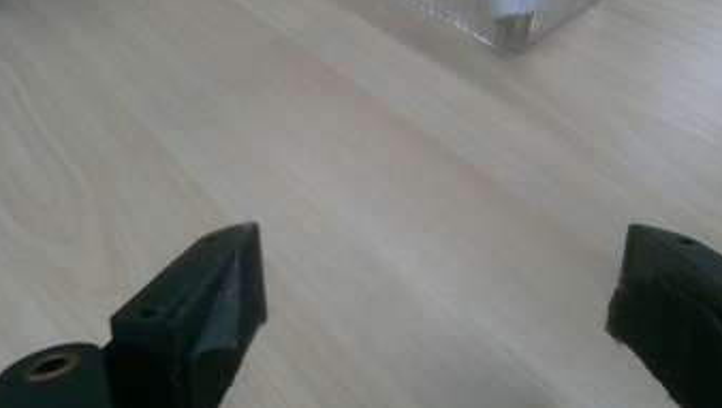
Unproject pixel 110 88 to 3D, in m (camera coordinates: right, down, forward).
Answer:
(-0.119, -0.055, 0.231)

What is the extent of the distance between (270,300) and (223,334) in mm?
77

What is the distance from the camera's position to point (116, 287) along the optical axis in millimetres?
169

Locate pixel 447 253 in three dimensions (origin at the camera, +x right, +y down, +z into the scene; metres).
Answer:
(0.030, 0.017, 0.159)

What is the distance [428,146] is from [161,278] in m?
0.130

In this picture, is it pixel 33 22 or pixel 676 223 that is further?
pixel 33 22

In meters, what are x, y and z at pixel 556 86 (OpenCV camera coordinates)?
(0.085, -0.051, 0.196)

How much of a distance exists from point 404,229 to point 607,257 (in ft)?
0.229

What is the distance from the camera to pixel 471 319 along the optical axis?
0.145 metres

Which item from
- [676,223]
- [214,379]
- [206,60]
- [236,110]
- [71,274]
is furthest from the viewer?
[206,60]

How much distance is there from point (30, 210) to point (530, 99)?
0.209 m

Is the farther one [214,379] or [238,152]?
[238,152]

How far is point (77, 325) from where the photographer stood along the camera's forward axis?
0.162 m

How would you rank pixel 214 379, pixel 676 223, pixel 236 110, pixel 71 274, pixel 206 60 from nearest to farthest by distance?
pixel 214 379
pixel 676 223
pixel 71 274
pixel 236 110
pixel 206 60

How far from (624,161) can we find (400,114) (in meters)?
0.091

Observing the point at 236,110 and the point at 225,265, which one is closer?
the point at 225,265

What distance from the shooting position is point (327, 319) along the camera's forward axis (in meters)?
0.151

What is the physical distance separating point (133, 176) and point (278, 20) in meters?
0.109

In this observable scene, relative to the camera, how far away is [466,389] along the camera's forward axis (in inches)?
5.24

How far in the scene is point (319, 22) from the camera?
0.240m

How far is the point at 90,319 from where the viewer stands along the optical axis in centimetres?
16.3

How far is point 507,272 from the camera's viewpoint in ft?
0.498

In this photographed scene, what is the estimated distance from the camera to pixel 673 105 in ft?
0.599
